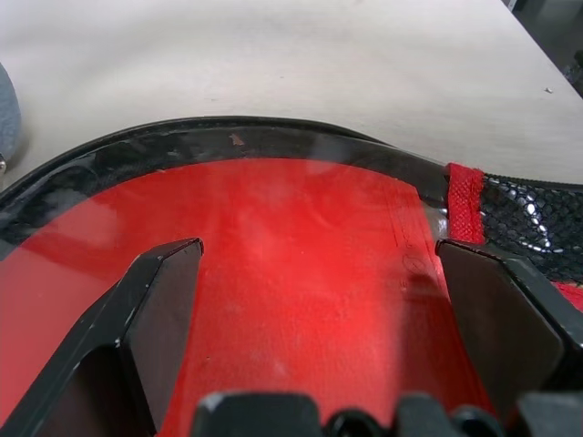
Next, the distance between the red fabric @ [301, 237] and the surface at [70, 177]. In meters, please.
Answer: 0.087 metres
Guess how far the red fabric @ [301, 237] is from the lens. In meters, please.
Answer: 0.117 metres
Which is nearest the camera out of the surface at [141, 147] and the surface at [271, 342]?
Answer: The surface at [271, 342]
